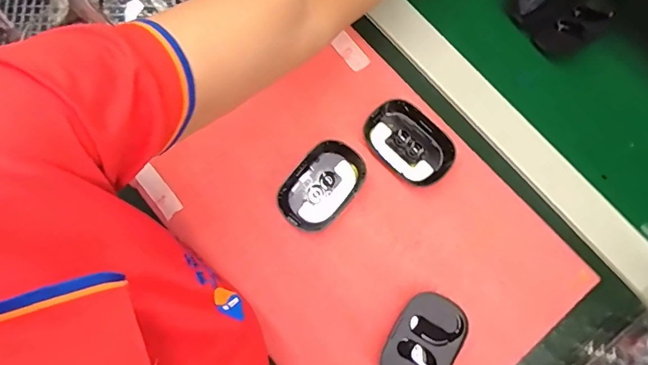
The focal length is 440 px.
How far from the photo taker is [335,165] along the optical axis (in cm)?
42.6

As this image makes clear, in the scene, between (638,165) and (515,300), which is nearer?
(515,300)

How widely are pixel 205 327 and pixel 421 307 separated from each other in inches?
7.97

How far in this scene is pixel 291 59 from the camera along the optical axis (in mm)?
333

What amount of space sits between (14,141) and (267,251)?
245 millimetres

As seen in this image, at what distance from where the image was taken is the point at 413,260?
411 millimetres

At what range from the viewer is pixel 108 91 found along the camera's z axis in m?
0.230

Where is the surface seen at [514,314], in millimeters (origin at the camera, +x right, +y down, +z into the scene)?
(170, 118, 396)

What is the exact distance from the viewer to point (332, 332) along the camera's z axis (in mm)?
409

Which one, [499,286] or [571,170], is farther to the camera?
[571,170]

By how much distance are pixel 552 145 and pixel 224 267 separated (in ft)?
1.163

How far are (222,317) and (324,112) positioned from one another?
0.728ft

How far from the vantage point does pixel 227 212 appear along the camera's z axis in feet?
1.399

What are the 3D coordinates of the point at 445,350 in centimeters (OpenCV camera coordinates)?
(10.7, 14.7, 38.8)

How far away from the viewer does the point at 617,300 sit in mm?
403

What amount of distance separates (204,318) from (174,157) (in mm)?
200

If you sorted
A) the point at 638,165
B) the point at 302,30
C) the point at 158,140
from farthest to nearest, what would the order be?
the point at 638,165, the point at 302,30, the point at 158,140

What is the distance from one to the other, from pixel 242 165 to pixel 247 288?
0.384ft

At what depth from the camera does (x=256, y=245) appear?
16.60 inches

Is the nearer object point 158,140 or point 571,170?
point 158,140

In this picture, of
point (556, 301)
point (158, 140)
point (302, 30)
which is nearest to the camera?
point (158, 140)

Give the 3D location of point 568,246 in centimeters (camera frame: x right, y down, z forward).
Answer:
(22.5, 5.9, 40.8)

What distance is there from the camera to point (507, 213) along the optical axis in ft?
1.366
